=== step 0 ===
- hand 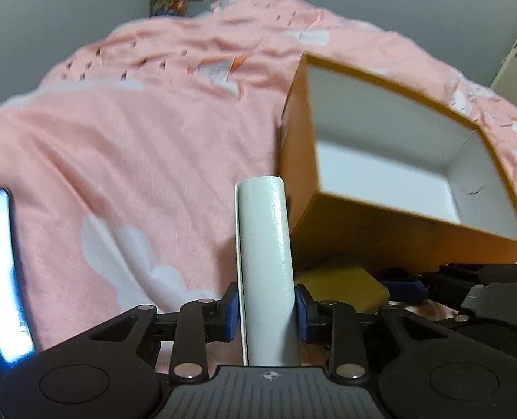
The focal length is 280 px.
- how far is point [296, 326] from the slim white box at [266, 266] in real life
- 34 millimeters
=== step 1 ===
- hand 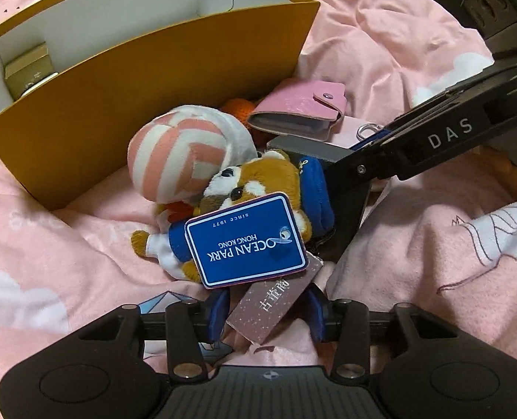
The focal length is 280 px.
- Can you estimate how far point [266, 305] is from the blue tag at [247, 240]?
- 32 millimeters
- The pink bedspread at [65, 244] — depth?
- 151 millimeters
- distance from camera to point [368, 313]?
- 88 millimeters
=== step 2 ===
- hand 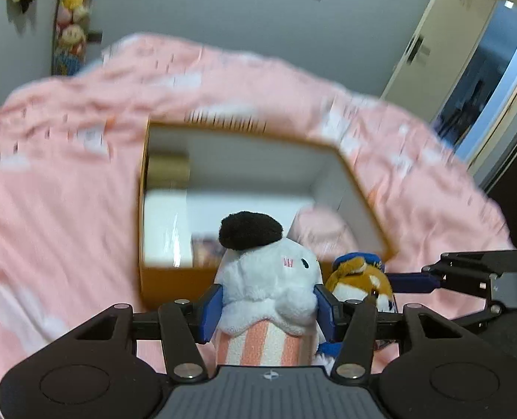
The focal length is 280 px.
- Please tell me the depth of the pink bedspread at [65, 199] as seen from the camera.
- 288 millimeters
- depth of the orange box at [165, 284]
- 235 millimeters
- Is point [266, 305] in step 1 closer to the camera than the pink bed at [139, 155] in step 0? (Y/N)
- Y
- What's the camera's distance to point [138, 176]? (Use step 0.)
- 192 millimeters
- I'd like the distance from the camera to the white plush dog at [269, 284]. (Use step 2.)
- 139 millimeters
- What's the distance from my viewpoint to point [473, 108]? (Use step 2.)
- 3238 millimeters
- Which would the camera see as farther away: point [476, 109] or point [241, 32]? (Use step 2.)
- Point [476, 109]
